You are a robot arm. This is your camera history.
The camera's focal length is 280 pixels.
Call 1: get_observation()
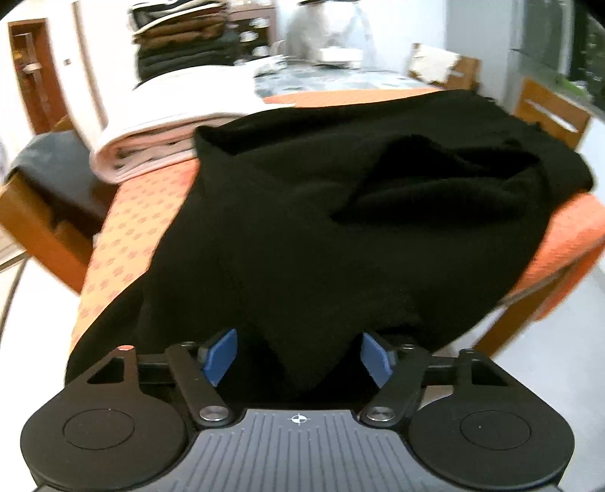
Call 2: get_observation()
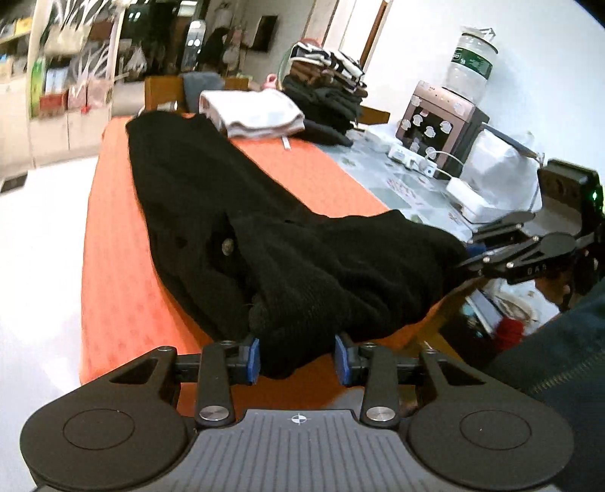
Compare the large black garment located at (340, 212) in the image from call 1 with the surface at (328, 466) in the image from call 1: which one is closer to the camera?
the surface at (328, 466) in the image from call 1
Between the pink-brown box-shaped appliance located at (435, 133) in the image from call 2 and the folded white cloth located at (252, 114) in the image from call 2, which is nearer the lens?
the folded white cloth
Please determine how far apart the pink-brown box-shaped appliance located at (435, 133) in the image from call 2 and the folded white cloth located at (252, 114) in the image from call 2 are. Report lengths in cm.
roughly 71.7 cm
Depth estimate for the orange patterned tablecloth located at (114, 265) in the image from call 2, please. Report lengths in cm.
roughly 29.4 cm
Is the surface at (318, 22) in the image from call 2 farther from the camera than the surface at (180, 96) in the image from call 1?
yes
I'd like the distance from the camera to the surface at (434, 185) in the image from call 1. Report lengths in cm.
roughly 23.0 cm
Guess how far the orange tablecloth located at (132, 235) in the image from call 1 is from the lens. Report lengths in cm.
roughly 26.8 cm
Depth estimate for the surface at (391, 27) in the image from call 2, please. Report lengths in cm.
roughly 111.7 cm
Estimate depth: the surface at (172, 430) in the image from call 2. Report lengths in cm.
roughly 5.1 cm
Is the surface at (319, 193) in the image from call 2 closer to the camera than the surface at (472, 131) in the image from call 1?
no
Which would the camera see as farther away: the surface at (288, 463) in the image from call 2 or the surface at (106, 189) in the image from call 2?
the surface at (106, 189) in the image from call 2
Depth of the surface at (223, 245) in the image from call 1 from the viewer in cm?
roughly 19.6 cm
